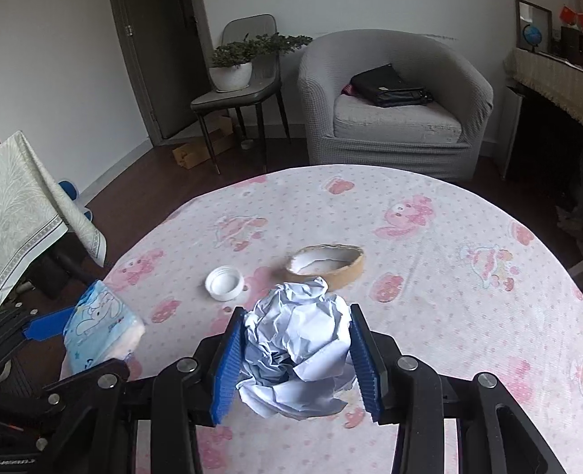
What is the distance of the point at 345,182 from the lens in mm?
314

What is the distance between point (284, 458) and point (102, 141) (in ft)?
7.51

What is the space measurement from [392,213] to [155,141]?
2449 mm

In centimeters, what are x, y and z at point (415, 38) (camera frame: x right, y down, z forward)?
(58.7, -95.8, 97.7)

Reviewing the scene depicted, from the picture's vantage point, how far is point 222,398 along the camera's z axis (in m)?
0.07

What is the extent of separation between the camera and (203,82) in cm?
241.4

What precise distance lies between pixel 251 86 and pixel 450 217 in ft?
4.25

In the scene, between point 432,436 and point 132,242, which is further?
point 132,242

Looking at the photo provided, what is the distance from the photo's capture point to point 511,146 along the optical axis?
99.3 centimetres

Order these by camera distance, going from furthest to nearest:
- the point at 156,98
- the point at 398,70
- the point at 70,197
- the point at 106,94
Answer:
the point at 156,98
the point at 106,94
the point at 70,197
the point at 398,70

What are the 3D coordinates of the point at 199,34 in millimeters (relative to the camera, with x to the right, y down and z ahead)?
(-933, -2021, 2117)

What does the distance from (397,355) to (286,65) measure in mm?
1622

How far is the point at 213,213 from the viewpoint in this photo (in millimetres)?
305

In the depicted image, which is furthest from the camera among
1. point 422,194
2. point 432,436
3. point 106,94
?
point 106,94

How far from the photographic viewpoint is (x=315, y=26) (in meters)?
1.16

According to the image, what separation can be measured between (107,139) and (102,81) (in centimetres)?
47.5

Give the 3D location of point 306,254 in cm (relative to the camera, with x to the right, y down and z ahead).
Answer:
(1.2, 1.4, 21.9)

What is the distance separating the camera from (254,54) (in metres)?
1.13

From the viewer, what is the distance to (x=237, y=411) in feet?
0.48

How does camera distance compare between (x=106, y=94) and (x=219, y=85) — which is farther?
(x=106, y=94)

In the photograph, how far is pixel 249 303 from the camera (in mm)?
210

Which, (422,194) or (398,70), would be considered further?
(398,70)

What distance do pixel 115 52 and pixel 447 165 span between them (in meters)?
2.38
